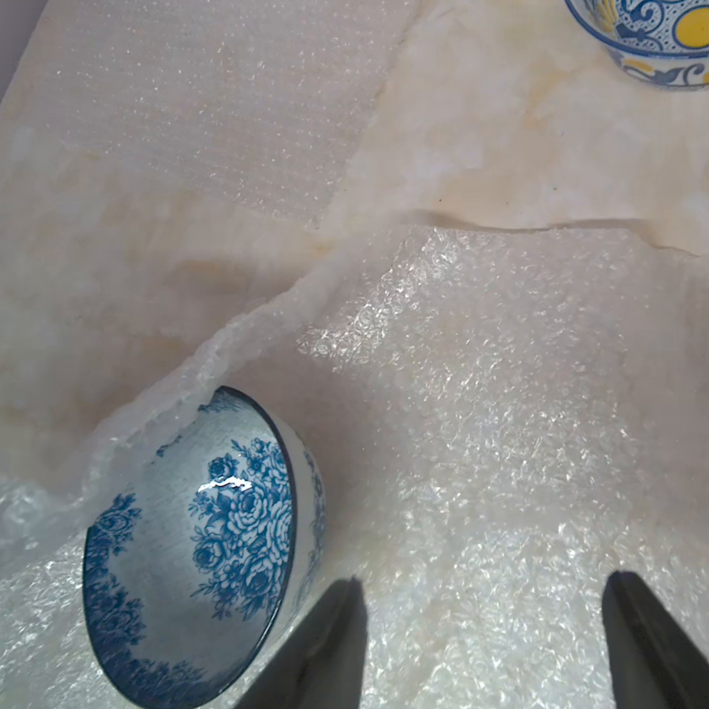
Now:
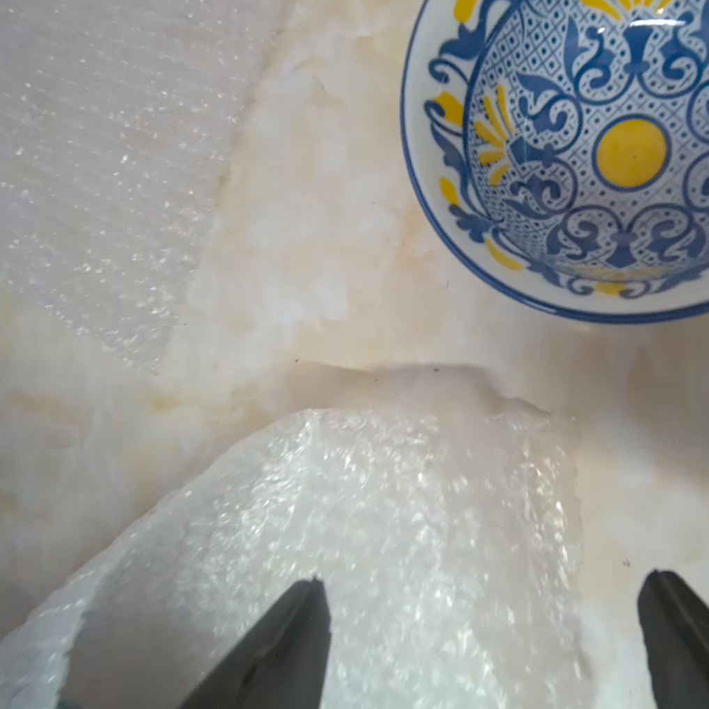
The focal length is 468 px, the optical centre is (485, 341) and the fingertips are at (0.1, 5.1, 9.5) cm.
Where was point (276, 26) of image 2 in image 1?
out of view
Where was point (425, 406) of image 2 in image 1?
[544, 215]
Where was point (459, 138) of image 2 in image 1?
[587, 7]
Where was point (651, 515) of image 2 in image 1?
out of view
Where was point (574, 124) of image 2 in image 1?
[658, 15]
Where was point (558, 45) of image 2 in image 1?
out of view
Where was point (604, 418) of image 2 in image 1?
[688, 199]
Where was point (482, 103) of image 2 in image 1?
out of view
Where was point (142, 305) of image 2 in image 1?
[310, 179]
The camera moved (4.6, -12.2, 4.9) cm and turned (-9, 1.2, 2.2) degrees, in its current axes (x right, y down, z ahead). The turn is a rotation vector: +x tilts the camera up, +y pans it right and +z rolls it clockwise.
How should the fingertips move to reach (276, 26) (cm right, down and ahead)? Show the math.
Match in image 1: out of view, so can't triangulate
Estimated depth ~ 22.5 cm
Right of the camera ~ -10.1 cm
Down from the camera ~ -14.1 cm
Offset = (right, down, depth) - fingertips = (-10.1, -14.1, 22.5) - (0.1, 5.1, 9.5) = (-10.2, -19.2, 13.0) cm
Would closing now pinch that exact spot? no
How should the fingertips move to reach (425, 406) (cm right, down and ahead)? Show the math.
Match in image 1: (544, 215)
Lens distortion: small
Without the rotation = (544, 215) rotated by (9, -1.2, -2.2) degrees = (531, 130)
Parallax in y = 130 - 406 = -276 px
Pixels from centre = 130 - 341 = -211 px
Depth = (focal length * move down - pixels from centre * move ahead) / parallax = (468 * (-12.2) - (-211) * 4.9) / (-276) = (-5709.6 - (-1033.9)) / (-276) = -4675.7 / (-276) = 16.9 cm
Right of the camera ~ -2.2 cm
Down from the camera ~ 2.2 cm
Offset = (right, down, depth) - fingertips = (-2.2, 2.2, 16.9) - (0.1, 5.1, 9.5) = (-2.3, -2.9, 7.4) cm
Would closing now pinch that exact spot? no
